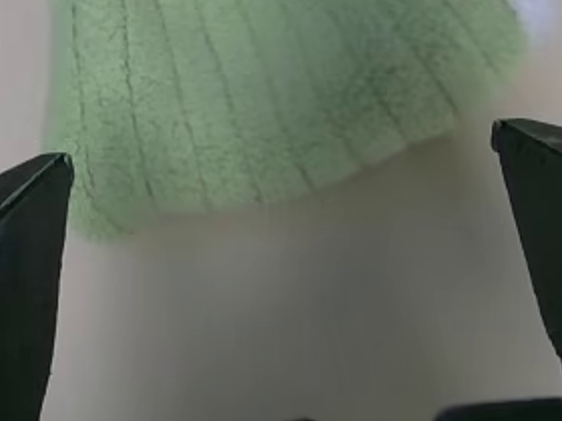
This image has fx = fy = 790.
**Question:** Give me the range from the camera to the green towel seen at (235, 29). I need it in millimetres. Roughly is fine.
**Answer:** Approx. 196 mm.

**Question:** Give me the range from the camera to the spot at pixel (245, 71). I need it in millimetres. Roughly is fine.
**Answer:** Approx. 193 mm.

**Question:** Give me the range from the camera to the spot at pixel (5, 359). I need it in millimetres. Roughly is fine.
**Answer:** Approx. 92 mm.

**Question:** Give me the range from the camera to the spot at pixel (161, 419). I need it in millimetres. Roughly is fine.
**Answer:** Approx. 168 mm.

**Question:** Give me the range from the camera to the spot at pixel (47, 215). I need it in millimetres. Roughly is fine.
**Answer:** Approx. 110 mm.

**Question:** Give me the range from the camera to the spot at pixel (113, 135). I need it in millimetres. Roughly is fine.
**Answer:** Approx. 188 mm.

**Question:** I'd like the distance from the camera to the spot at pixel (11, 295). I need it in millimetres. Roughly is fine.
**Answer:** Approx. 96 mm.

